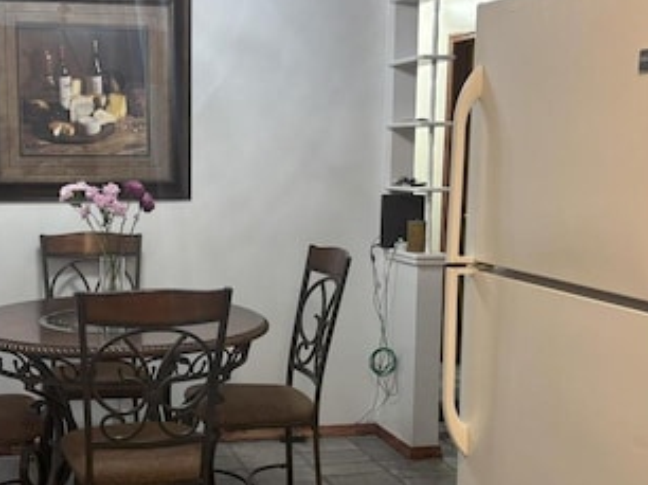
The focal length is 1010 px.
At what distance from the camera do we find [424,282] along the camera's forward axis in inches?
178

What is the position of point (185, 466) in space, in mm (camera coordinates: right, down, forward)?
(-415, 674, 2981)

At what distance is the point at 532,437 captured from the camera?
1933mm

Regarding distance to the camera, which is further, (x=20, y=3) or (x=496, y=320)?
(x=20, y=3)

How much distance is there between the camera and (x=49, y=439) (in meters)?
3.54

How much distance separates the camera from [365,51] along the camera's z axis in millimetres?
4826

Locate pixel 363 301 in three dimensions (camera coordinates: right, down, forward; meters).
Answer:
(0.18, 0.29, 4.89)

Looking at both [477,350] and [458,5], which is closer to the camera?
[477,350]

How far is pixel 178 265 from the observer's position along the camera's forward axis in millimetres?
4601

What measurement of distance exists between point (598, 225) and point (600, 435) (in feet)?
1.16

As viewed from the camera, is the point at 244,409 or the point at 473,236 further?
the point at 244,409

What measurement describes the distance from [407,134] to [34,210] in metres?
1.77

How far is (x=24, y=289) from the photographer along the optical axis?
173 inches

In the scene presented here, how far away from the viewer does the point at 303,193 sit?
478cm

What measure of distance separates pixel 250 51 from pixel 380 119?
702 mm

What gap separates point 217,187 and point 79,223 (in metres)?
0.65

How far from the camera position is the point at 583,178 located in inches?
70.2

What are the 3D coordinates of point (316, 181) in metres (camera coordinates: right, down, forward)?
(-0.04, -0.29, 4.79)

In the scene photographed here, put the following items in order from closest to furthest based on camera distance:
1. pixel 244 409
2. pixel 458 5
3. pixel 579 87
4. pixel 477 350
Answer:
pixel 579 87 < pixel 477 350 < pixel 244 409 < pixel 458 5

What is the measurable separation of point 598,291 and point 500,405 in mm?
388

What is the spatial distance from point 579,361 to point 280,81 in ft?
10.3

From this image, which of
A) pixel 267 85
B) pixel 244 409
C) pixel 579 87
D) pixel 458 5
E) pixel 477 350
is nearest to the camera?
pixel 579 87

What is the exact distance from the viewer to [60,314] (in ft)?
11.9
